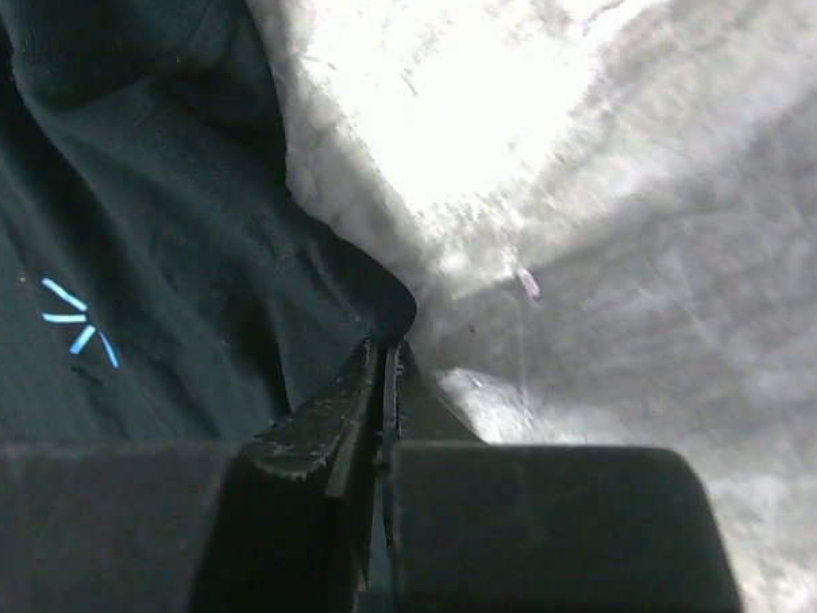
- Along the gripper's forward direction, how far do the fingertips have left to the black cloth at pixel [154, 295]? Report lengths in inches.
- approx. 1.6 inches
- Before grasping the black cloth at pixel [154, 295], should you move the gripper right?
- no
